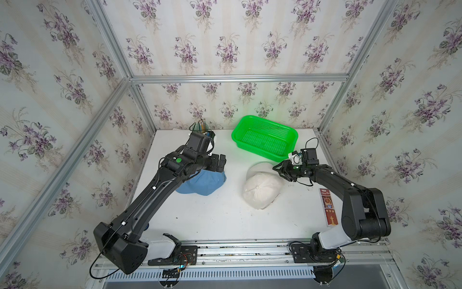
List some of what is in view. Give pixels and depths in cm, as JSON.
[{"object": "aluminium mounting rail frame", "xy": [222, 264], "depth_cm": 73.1}, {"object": "bundle of coloured pencils", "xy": [202, 122], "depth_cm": 102.2}]
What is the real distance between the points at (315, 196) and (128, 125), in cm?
106.9
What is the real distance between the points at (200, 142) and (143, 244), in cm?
31.1
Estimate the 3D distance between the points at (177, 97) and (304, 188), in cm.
90.7
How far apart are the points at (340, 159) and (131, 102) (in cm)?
129.8
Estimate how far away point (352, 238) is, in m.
0.46
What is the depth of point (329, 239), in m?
0.61
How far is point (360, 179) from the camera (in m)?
0.93
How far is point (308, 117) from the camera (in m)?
1.21
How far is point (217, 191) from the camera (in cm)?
92.8
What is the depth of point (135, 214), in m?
0.41
